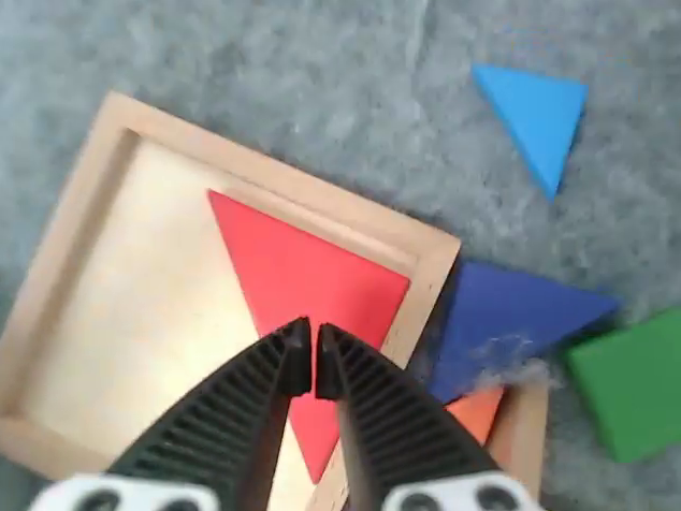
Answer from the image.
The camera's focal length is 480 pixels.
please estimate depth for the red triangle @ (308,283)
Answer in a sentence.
The range from the camera to the red triangle @ (308,283) is 15.3 centimetres.

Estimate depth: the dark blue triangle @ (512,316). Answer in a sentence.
The image puts the dark blue triangle @ (512,316) at a depth of 14.2 centimetres.

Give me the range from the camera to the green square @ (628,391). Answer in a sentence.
Along the camera's viewing axis, the green square @ (628,391) is 13.7 centimetres out.

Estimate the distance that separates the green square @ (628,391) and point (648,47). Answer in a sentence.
Measured in 3D, the distance from the green square @ (628,391) to point (648,47) is 10.5 centimetres.

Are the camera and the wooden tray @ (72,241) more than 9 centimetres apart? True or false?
True

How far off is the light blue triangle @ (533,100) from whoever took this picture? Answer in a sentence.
From where the picture was taken, the light blue triangle @ (533,100) is about 14.4 centimetres away.

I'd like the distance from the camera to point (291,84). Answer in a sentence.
The range from the camera to point (291,84) is 16.3 centimetres.

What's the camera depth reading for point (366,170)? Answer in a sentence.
Relative to the camera, point (366,170) sits at a depth of 15.9 centimetres.

